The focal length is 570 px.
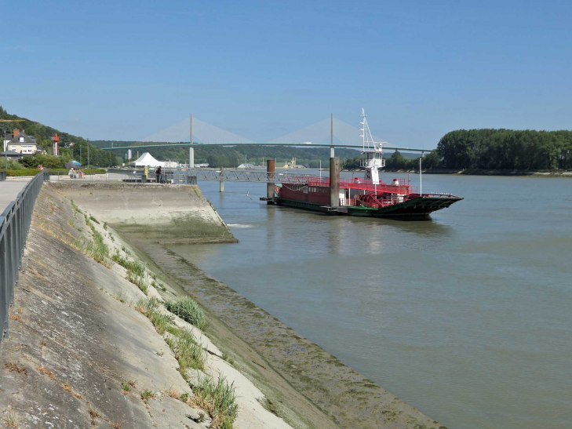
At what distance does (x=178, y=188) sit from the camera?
32379mm

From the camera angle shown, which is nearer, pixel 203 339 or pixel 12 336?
pixel 12 336

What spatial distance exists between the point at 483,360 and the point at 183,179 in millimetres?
34641

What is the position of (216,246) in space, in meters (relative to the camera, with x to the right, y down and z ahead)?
(-3.41, 1.57, 27.69)

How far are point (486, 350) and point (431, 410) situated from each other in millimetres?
3592

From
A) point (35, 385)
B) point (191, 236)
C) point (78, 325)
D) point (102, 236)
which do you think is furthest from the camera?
point (191, 236)

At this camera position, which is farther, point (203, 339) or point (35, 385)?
point (203, 339)

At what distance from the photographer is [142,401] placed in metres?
5.88

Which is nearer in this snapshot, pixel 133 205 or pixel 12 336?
pixel 12 336

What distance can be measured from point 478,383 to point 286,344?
398 cm

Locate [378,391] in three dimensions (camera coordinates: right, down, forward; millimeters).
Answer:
(1639, 3140, 10030)

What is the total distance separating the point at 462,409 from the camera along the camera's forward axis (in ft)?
32.6

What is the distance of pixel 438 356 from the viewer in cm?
1244

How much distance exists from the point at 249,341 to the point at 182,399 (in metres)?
6.03

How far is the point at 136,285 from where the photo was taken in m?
12.8

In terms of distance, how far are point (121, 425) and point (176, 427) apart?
74 cm

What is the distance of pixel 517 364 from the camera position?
1207 centimetres

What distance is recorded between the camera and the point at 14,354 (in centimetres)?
538

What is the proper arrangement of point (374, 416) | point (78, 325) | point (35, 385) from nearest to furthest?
point (35, 385) < point (78, 325) < point (374, 416)

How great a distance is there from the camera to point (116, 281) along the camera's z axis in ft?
38.5

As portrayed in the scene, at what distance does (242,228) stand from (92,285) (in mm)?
26859

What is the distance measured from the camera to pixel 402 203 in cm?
4237

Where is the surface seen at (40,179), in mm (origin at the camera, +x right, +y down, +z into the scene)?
(-10832, -1522, 24992)
